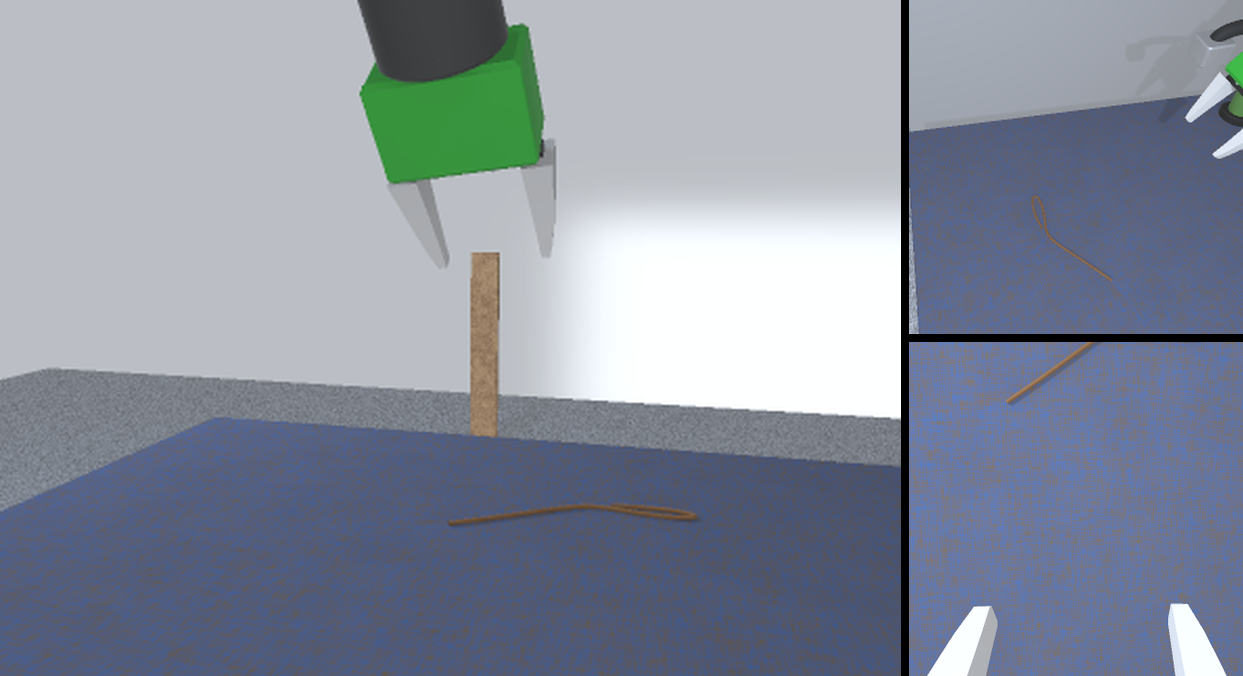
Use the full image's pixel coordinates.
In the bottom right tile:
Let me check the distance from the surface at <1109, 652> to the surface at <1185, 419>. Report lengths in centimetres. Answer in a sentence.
The surface at <1185, 419> lies at a distance from the surface at <1109, 652> of about 25.6 centimetres.
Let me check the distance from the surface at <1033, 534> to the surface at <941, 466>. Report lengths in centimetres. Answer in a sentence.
The surface at <941, 466> lies at a distance from the surface at <1033, 534> of about 10.8 centimetres.
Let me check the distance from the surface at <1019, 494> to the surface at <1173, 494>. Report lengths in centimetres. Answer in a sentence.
The surface at <1173, 494> lies at a distance from the surface at <1019, 494> of about 15.7 centimetres.
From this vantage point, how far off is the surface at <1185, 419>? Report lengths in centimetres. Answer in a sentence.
The surface at <1185, 419> appears at a camera distance of 33.9 centimetres.
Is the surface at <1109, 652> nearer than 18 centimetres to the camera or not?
No.
